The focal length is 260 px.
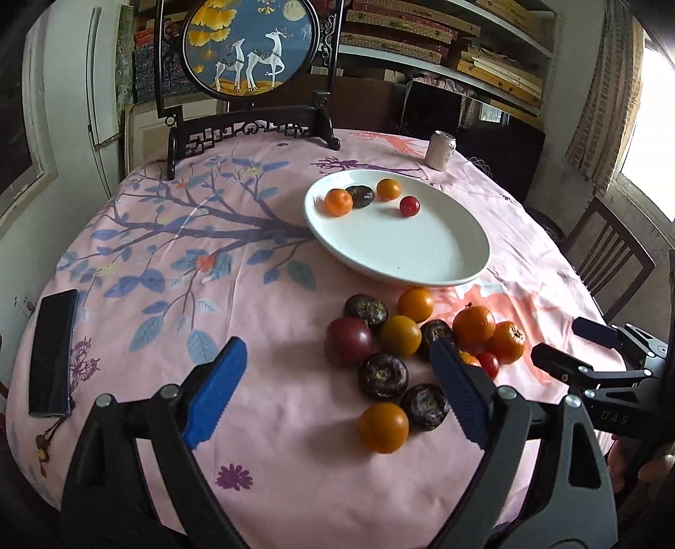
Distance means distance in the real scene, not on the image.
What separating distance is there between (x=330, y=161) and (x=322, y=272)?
305 mm

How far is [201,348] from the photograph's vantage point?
0.196m

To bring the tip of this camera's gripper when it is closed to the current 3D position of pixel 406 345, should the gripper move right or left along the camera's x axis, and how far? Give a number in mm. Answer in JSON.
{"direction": "right", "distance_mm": 56}

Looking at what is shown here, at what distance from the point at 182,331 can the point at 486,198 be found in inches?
22.96

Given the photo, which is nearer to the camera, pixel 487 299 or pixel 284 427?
pixel 284 427

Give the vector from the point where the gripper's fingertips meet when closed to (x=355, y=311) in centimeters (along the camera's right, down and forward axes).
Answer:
(1.5, 0.3, 9.4)

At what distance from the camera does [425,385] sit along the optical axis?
0.181m

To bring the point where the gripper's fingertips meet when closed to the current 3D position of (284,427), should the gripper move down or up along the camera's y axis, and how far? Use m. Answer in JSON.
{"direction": "down", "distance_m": 0.082}

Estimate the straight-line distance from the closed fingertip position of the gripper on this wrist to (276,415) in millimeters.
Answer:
96

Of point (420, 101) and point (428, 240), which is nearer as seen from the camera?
point (428, 240)

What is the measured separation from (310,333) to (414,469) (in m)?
0.147

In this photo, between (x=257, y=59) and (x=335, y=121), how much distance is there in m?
0.805

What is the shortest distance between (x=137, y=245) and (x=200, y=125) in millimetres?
315

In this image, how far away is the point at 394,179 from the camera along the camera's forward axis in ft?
1.365

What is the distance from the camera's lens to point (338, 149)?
56.8 centimetres

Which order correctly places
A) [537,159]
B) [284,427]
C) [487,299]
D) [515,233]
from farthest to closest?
[537,159], [515,233], [487,299], [284,427]

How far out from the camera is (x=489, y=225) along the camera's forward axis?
40.9 centimetres

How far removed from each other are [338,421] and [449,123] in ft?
4.499

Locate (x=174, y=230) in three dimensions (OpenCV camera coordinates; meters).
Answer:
(-0.222, -0.051, 0.302)

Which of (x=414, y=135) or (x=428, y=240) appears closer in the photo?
(x=428, y=240)

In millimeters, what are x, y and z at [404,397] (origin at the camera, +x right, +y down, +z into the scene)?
(51, 99, 177)

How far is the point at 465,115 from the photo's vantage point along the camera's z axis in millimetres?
1055

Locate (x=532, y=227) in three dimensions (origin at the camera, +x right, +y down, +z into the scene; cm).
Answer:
(40.5, -8.3, 42.4)

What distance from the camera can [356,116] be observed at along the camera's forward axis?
1.118m

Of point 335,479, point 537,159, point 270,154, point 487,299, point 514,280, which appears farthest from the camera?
point 537,159

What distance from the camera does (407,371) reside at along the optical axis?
19.1cm

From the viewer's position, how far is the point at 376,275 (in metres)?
0.241
